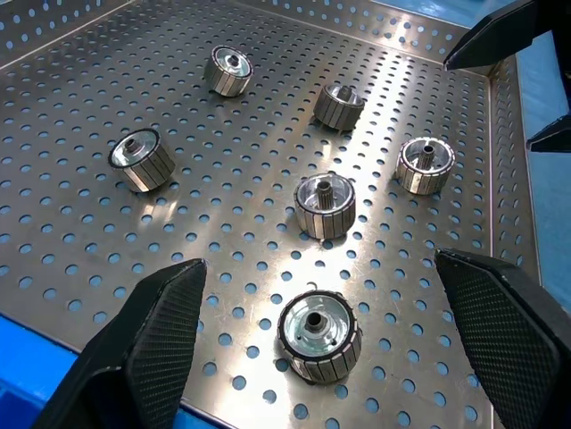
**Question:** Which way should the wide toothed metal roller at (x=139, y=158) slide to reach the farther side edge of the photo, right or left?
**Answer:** right

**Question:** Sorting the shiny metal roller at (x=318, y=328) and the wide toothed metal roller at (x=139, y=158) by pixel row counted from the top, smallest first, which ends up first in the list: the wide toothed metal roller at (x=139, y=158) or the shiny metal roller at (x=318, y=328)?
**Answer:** the wide toothed metal roller

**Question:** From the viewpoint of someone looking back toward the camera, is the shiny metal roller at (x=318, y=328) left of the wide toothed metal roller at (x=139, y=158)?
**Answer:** yes

